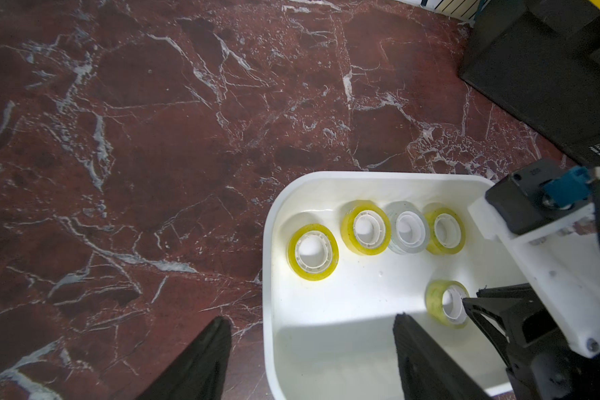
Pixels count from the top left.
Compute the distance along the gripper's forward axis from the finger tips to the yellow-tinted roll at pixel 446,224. 6.2 inches
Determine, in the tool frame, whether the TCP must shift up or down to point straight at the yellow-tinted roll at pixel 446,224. Down
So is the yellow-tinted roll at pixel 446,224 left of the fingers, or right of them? Right
